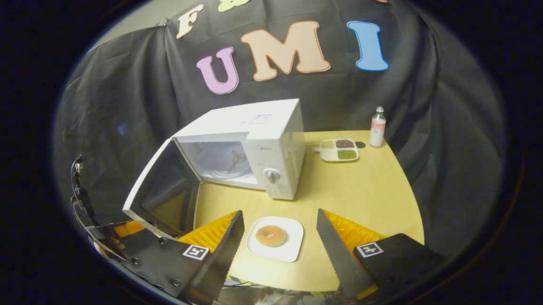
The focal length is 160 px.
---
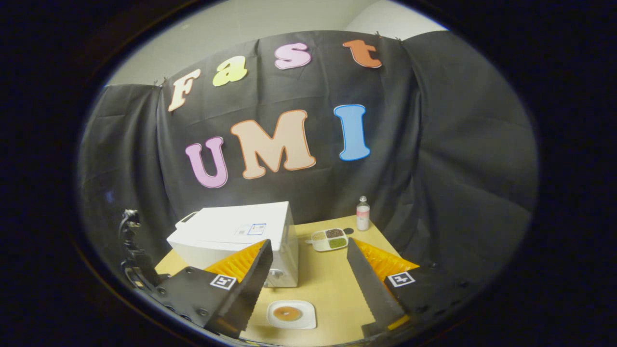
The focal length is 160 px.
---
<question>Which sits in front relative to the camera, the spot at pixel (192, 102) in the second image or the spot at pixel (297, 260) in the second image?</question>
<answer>spot at pixel (297, 260) in the second image</answer>
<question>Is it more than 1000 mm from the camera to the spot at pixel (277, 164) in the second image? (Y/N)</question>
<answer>N</answer>
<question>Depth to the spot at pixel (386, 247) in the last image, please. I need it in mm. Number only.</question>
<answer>521</answer>
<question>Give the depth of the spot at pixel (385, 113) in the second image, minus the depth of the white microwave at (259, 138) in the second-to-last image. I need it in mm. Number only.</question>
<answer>333</answer>
